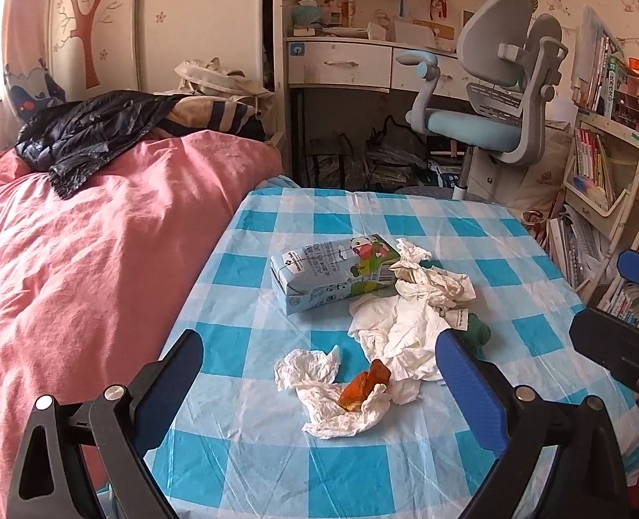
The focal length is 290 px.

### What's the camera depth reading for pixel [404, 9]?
42.7 in

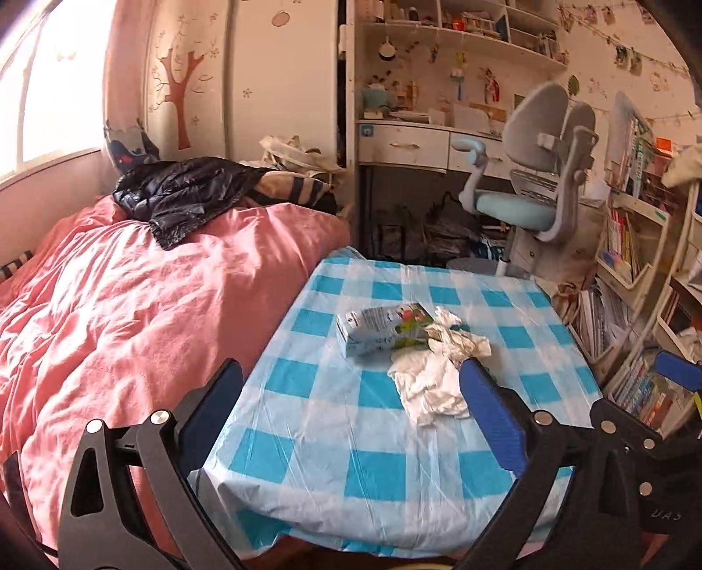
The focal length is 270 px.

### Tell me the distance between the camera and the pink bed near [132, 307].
12.8 in

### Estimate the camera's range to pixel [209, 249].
20.4 in

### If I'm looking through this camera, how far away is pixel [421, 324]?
13.7 in

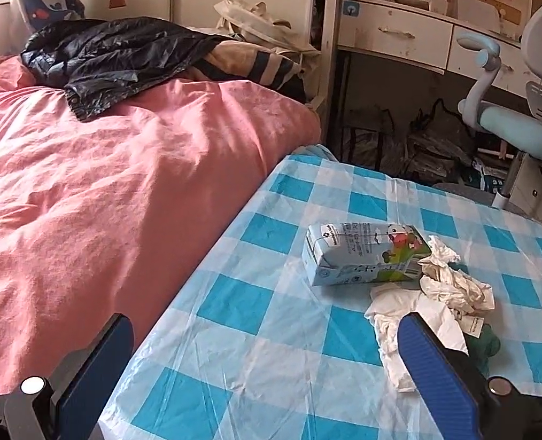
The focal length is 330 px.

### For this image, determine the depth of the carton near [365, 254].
11.7 in

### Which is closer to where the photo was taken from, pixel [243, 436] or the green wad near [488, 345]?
Pixel [243, 436]

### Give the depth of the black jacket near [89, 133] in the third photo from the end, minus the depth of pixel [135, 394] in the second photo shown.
12.0 in

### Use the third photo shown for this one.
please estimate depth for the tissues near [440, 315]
9.9 in

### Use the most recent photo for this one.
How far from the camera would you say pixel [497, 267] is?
13.9 in

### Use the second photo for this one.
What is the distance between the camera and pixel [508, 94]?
46.3 in

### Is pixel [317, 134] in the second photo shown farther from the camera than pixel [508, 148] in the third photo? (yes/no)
No

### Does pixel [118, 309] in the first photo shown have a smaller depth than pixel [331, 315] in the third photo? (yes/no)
Yes

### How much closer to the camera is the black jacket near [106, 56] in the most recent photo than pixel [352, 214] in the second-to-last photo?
19.5 in

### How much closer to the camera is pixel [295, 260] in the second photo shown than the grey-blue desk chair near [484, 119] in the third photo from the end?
3.4 in

